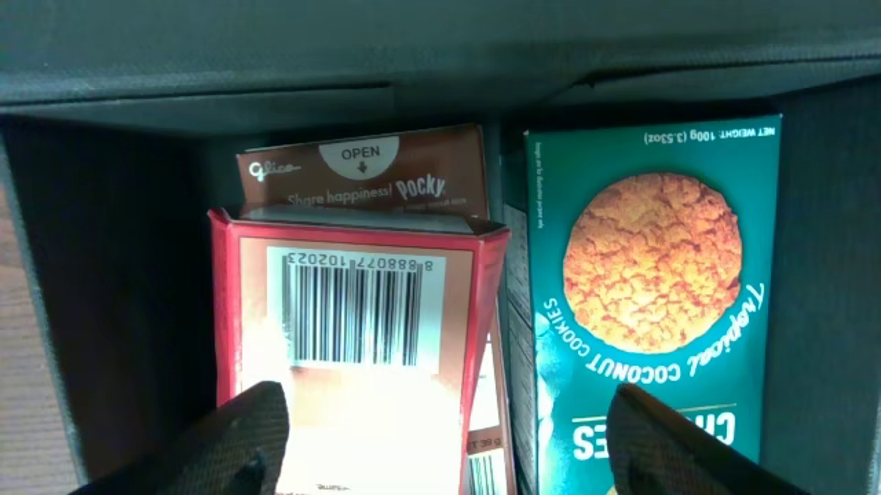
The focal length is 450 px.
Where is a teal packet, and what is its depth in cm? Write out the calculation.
Position in the image: (640, 204)
Opposite edges: (507, 308), (769, 303)
Apparent span = √((769 - 507)² + (308 - 303)²) = 262 px
Physical span ≈ 7.9 cm
Distance from the camera = focal length · physical span / apparent span = 450 · 7.9 / 262 = 13.6 cm
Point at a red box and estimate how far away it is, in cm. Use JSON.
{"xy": [377, 384], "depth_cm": 10.2}
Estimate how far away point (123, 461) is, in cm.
10.6
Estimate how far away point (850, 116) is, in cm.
11.1
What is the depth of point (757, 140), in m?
0.129
